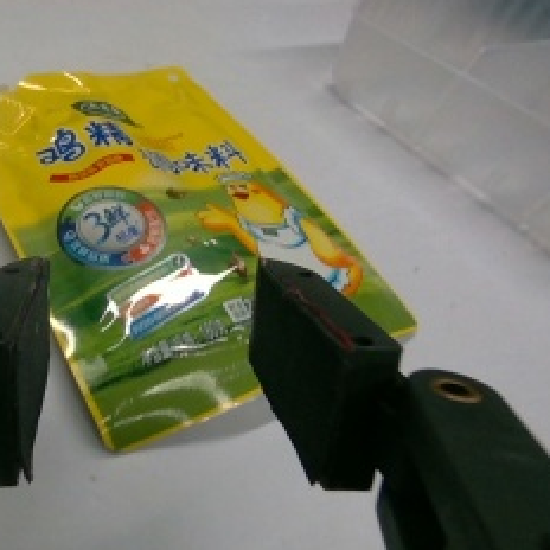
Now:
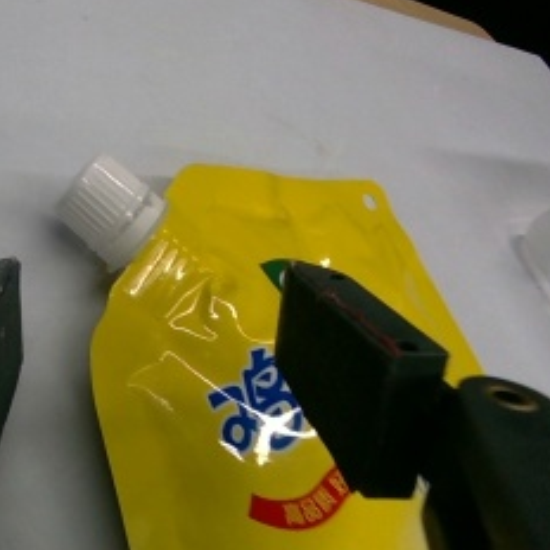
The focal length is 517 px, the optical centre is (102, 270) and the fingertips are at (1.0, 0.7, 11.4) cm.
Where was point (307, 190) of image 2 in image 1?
[121, 80]
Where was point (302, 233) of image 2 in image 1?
[114, 97]
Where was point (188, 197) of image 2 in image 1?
[28, 89]
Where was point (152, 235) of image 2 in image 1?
[0, 98]
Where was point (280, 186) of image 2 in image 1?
[99, 80]
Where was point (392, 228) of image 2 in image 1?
[188, 86]
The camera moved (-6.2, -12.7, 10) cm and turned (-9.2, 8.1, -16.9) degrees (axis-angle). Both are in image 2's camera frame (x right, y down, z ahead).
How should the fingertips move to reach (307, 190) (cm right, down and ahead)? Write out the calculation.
In image 1: (121, 80)
Lens distortion: small
Without the rotation = (121, 80) rotated by (9.2, -8.1, 16.9) degrees = (119, -15)
Shift in y = -15 - 190 = -205 px
Pixels from centre = -15 - 270 = -285 px
Depth = (focal length · move down - pixels from centre · move ahead) / shift = (517 · (-12.7) - (-285) · 10) / (-205) = (-6565.9 - (-2850)) / (-205) = -3715.9 / (-205) = 18.1 cm
Right of the camera = (x - centre x) · depth / focal length = (307 - 102) · 18.1 / 517 = 7.2 cm
Down from the camera = (y - centre y) · depth / focal length = (190 - 270) · 18.1 / 517 = -2.8 cm
Offset = (right, down, depth) - fingertips = (7.2, -2.8, 18.1) - (1.0, 0.7, 11.4) = (6.2, -3.5, 6.7) cm
Would closing now pinch that exact spot? no
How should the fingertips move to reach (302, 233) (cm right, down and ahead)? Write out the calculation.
In image 1: (114, 97)
Lens distortion: small
Without the rotation = (114, 97) rotated by (9.2, -8.1, 16.9) degrees = (106, 1)
Shift in y = 1 - 233 = -232 px
Pixels from centre = 1 - 270 = -269 px
Depth = (focal length · move down - pixels from centre · move ahead) / shift = (517 · (-12.7) - (-269) · 10) / (-232) = (-6565.9 - (-2690)) / (-232) = -3875.9 / (-232) = 16.7 cm
Right of the camera = (x - centre x) · depth / focal length = (302 - 102) · 16.7 / 517 = 6.5 cm
Down from the camera = (y - centre y) · depth / focal length = (233 - 270) · 16.7 / 517 = -1.2 cm
Offset = (right, down, depth) - fingertips = (6.5, -1.2, 16.7) - (1.0, 0.7, 11.4) = (5.5, -1.9, 5.3) cm
Would closing now pinch that exact spot? no
